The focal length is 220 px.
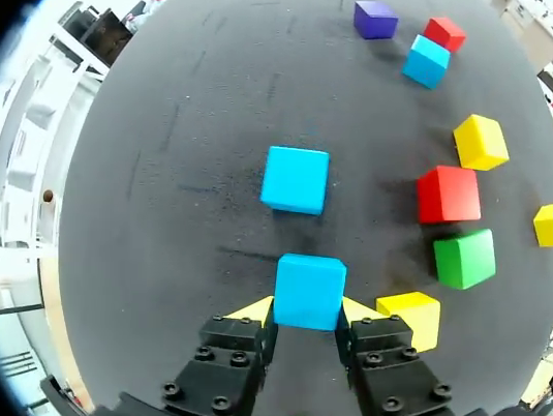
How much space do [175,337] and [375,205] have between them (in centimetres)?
18.6

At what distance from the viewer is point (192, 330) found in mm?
142

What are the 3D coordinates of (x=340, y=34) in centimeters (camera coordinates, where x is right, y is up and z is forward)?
(5.3, 16.6, 15.1)

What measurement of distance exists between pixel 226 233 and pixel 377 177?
10.7 centimetres

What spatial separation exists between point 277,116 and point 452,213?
0.131 m

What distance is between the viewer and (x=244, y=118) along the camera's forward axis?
0.153 meters

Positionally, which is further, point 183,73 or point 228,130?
point 183,73

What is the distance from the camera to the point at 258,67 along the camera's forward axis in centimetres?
15.9

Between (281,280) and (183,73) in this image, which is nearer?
(281,280)

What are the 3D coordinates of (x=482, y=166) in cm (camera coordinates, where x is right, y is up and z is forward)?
(15.0, 3.4, 10.5)

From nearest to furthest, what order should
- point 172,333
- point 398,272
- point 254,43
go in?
point 398,272, point 172,333, point 254,43

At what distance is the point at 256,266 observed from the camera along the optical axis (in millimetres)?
138

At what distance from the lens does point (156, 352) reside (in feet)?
0.480

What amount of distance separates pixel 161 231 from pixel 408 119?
207 mm

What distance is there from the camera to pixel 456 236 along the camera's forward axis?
10.1 centimetres

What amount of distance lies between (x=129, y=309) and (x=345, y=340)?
0.193 meters

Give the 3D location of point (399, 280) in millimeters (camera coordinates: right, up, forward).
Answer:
(78, -47, 118)

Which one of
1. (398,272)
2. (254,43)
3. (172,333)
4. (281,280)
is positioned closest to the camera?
(281,280)

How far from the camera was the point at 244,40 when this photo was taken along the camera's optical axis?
0.553 ft

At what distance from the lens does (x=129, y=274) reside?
0.521 ft

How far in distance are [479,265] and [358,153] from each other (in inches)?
4.23

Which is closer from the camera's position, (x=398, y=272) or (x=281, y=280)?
(x=281, y=280)

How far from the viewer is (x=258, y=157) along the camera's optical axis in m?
0.147
